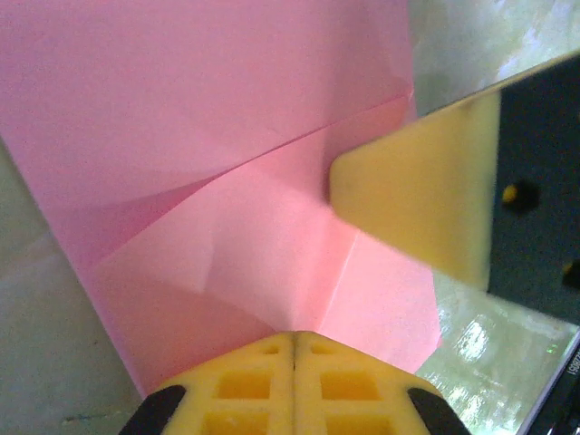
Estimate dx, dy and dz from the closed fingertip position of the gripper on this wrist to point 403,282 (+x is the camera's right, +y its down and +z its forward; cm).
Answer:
(3.8, -0.7, 2.7)

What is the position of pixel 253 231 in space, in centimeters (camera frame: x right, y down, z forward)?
(-0.8, 0.3, 8.1)

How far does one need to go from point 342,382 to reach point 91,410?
0.048 metres

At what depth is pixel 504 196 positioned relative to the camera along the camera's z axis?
61 millimetres

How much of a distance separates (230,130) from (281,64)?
19 millimetres

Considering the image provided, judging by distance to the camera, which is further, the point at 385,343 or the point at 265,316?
the point at 385,343

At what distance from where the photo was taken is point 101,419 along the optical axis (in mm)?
68

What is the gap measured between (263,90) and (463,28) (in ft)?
0.270

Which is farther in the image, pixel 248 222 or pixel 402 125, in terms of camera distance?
pixel 402 125

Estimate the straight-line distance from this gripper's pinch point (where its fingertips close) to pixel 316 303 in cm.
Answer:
0.9

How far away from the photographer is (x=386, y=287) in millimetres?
117

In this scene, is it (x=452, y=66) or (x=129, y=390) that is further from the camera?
(x=452, y=66)

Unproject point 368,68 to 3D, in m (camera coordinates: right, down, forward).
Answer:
(0.021, -0.039, 0.093)

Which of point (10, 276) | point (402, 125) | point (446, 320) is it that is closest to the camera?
point (10, 276)

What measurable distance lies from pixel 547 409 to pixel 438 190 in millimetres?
313

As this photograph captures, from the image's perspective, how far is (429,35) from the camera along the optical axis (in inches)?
4.16

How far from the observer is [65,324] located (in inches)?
2.40

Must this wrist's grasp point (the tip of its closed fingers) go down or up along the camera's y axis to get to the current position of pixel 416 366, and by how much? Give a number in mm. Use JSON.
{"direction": "down", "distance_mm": 29}

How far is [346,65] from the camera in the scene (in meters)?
0.088

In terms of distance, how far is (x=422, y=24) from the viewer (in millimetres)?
103

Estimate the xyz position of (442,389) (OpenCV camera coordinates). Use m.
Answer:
(0.069, 0.078, 0.159)

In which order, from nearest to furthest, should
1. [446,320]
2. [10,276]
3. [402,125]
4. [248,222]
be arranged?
1. [10,276]
2. [248,222]
3. [402,125]
4. [446,320]

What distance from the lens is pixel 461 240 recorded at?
0.064 metres

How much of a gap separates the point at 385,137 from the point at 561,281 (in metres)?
0.041

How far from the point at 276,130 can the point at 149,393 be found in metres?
0.062

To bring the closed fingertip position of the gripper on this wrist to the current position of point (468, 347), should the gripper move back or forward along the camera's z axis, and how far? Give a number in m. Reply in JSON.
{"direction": "forward", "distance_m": 0.073}

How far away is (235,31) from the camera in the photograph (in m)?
0.069
